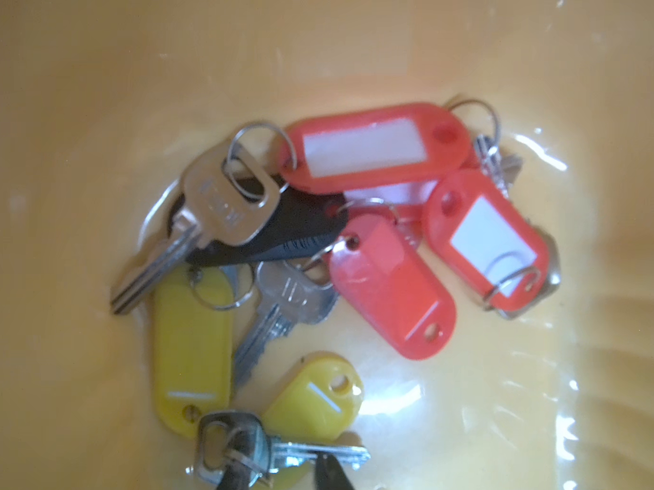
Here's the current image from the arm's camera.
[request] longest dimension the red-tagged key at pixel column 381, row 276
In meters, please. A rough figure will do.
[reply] Maybe 0.04 meters.
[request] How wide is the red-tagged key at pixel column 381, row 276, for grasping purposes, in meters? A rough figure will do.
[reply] I'd put it at 0.02 meters.
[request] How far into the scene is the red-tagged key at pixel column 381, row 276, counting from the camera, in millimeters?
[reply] The depth is 87 millimeters.
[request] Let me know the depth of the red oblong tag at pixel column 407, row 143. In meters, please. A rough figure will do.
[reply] Approximately 0.08 meters.
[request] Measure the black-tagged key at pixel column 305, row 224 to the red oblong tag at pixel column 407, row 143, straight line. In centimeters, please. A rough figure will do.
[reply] That's roughly 3 centimeters.
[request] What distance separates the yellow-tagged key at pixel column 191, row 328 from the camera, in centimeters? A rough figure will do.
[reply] Estimated at 9 centimeters.
